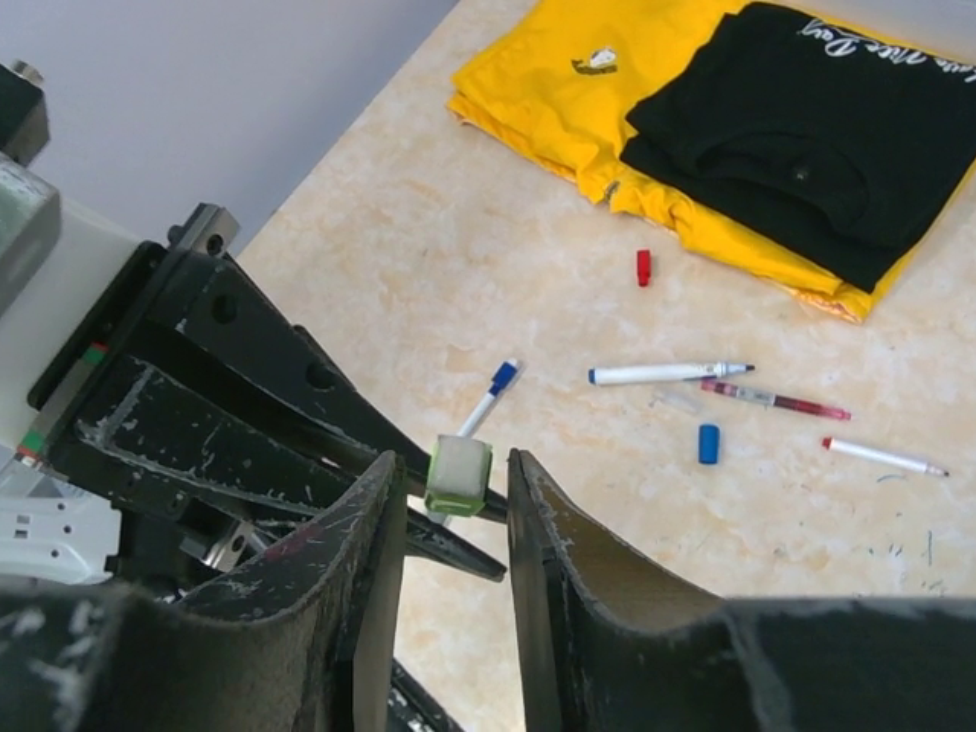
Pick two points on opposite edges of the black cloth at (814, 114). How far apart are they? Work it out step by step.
True span ≈ 25.9 cm
Edges: (698, 52), (953, 189)
Span in pixels = √((953 - 698)² + (189 - 52)²) = 289 px
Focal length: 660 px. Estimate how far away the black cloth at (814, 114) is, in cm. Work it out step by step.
Distance = focal length × true span / span in pixels = 660 × 25.9 / 289 = 59.1 cm
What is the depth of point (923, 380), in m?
0.519
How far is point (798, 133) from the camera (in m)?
0.583
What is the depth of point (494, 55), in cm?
73.4
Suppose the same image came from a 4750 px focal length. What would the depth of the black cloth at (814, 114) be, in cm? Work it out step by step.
Distance = focal length × true span / span in pixels = 4750 × 25.9 / 289 = 425.7 cm
